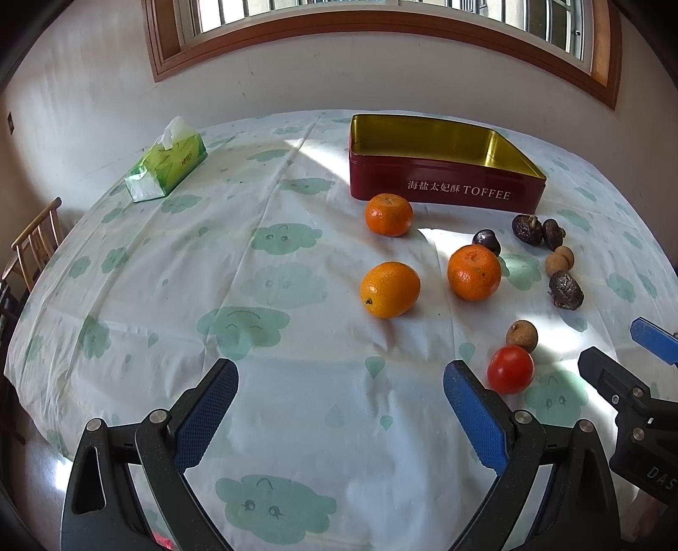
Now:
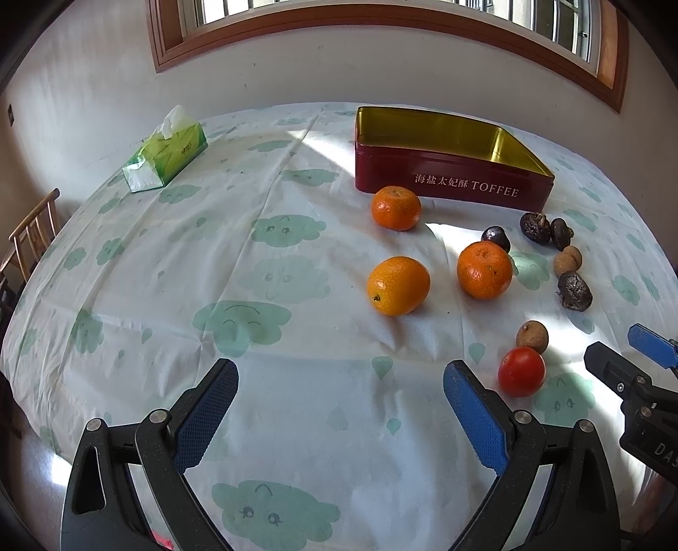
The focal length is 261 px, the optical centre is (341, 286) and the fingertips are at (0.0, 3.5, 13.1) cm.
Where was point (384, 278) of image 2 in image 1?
[375, 282]
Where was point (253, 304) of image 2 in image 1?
[254, 309]
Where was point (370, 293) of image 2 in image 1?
[363, 297]
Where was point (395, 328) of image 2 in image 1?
[387, 330]
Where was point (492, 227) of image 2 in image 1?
[483, 231]
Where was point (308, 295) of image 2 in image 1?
[306, 300]
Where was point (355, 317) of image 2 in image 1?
[351, 320]
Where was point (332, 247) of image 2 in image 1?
[329, 254]
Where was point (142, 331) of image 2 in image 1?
[148, 336]
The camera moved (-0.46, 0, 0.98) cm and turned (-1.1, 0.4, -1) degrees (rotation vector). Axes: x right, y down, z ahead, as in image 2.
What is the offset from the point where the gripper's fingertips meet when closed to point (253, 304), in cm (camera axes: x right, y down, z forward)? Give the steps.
In image 1: (254, 309)
Lens distortion: small
Without the rotation = (254, 309) rotated by (1.1, -0.4, 1) degrees = (252, 302)
Parallax in y = 302 - 304 = -2 px, too small to triangulate
Depth: about 17.4 cm
Right of the camera: about -6.1 cm
Down from the camera: about 1.2 cm
Offset = (right, down, depth) - fingertips = (-6.1, 1.2, 17.4) - (0.0, 3.5, 13.1) = (-6.1, -2.3, 4.3) cm
Would the fingertips close on that exact spot? no
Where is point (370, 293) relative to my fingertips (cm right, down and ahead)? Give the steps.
In image 1: (363, 297)
Lens distortion: small
Without the rotation = (363, 297) rotated by (1.1, -0.4, 1) degrees = (361, 292)
Parallax in x = 361 - 370 = -9 px, too small to triangulate
Depth: about 15.4 cm
Right of the camera = (x - centre x) * depth / focal length = (370 - 341) * 15.4 / 261 = 1.7 cm
Down from the camera = (y - centre y) * depth / focal length = (293 - 286) * 15.4 / 261 = 0.4 cm
Offset = (right, down, depth) - fingertips = (1.7, 0.4, 15.4) - (0.0, 3.5, 13.1) = (1.7, -3.1, 2.3) cm
Would the fingertips close on that exact spot? no
